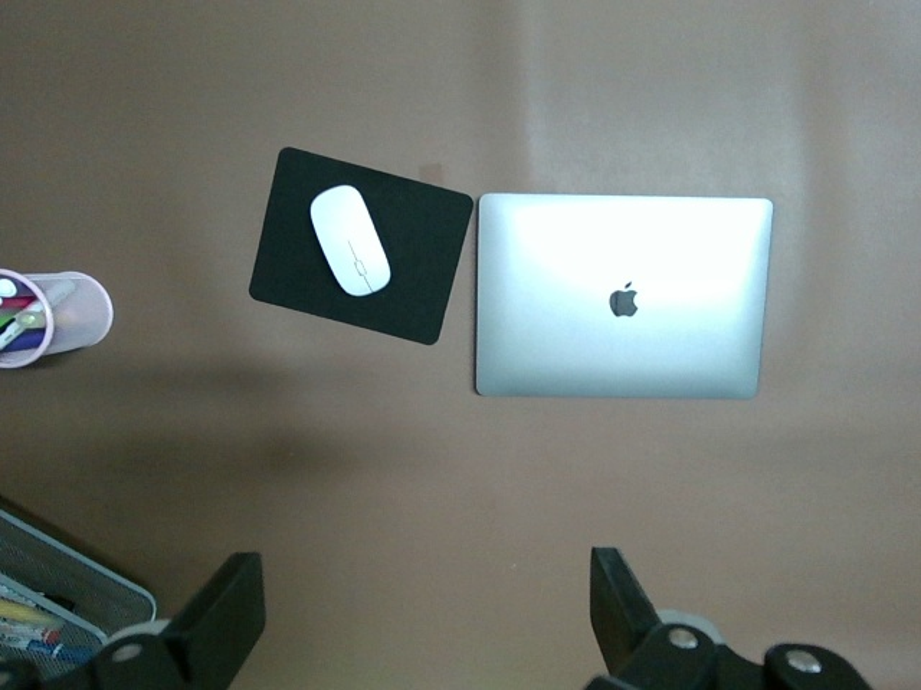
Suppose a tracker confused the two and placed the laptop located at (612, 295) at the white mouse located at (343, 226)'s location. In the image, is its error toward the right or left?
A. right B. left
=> B. left
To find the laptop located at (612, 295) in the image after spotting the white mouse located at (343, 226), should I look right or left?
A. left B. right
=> B. right
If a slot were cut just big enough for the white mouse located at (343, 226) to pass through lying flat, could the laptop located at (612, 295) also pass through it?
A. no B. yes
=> A. no
